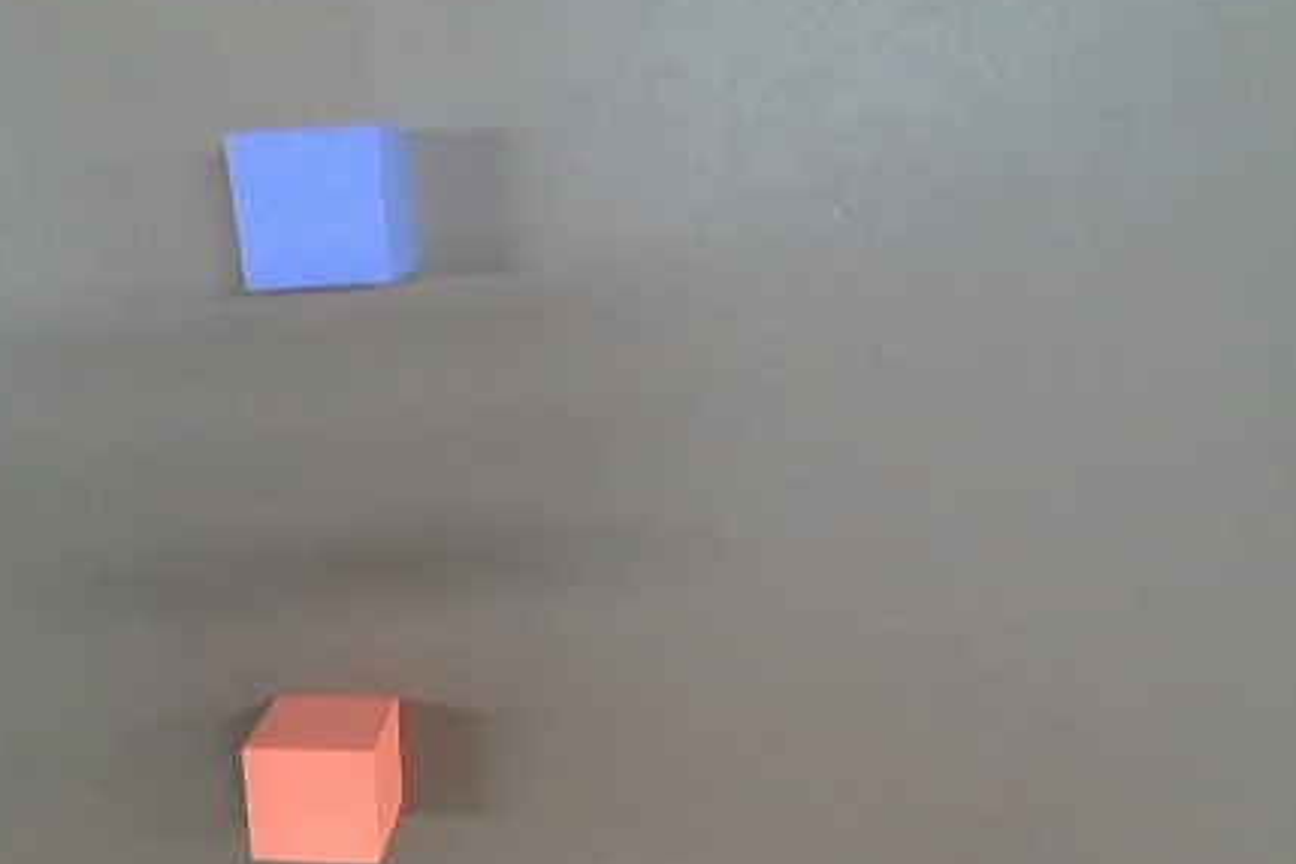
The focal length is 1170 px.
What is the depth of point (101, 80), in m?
0.495
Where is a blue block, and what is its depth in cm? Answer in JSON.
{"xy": [321, 197], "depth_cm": 44.9}
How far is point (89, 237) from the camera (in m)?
0.517
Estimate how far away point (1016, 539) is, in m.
0.550
